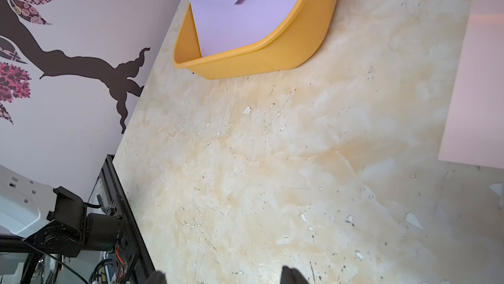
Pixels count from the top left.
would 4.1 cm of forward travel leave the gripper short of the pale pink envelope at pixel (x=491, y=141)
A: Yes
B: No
A: Yes

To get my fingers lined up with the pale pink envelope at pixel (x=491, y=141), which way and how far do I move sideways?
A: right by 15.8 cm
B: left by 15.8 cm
A: right by 15.8 cm

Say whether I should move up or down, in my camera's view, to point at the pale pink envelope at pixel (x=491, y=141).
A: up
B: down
A: up

